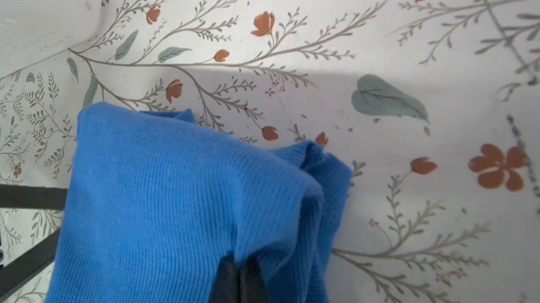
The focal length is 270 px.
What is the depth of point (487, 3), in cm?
11.4
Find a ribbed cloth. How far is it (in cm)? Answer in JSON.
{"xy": [179, 196], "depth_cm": 10.6}
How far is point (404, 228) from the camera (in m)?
0.109
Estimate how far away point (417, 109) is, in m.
0.117
